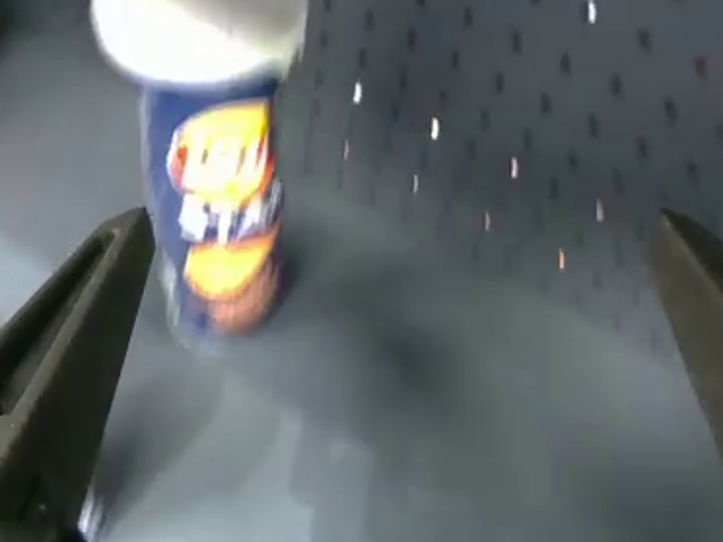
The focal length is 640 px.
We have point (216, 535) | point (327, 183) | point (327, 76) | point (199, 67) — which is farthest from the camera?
point (327, 183)

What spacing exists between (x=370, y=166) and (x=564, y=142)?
126mm

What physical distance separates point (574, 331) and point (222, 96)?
281 mm

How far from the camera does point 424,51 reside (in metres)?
0.328

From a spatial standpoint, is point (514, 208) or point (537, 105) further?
point (514, 208)

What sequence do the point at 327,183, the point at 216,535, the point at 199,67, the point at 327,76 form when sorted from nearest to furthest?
the point at 199,67 < the point at 216,535 < the point at 327,76 < the point at 327,183

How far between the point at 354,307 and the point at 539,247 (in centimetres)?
11.6

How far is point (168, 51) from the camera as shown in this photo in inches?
8.15

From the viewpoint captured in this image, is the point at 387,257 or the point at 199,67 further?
the point at 387,257

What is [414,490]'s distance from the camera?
0.336 meters

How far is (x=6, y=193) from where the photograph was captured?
1.334 ft

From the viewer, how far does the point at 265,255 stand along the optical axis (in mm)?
302

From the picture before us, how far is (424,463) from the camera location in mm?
344

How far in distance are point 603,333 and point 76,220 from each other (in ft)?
1.111

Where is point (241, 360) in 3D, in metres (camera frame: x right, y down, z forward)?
(-0.067, 0.051, 0.363)

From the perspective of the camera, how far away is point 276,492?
1.068 ft

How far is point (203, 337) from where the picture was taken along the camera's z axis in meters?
0.359

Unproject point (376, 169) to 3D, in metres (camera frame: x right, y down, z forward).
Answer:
(0.010, -0.064, 0.407)

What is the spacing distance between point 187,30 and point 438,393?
240 mm

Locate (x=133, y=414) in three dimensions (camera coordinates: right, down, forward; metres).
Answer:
(-0.120, 0.076, 0.338)

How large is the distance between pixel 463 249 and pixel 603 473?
0.152 m

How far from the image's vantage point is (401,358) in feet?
1.238

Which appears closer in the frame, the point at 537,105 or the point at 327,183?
the point at 537,105
